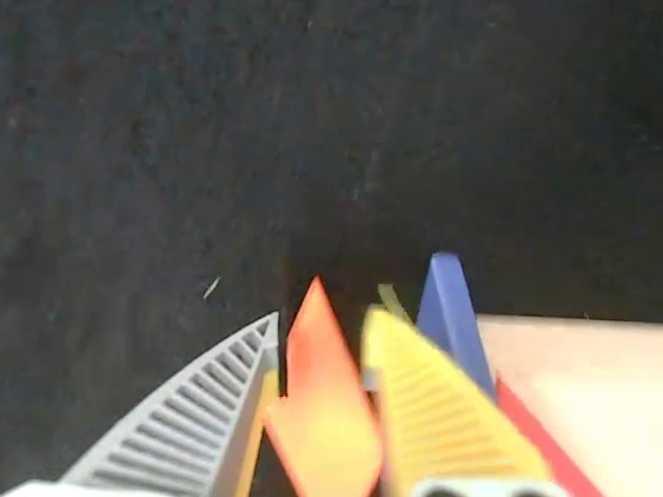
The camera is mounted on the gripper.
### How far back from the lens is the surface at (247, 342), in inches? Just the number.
4.5

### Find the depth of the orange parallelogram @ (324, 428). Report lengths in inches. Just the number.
5.0

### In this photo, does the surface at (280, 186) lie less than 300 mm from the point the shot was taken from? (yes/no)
Yes

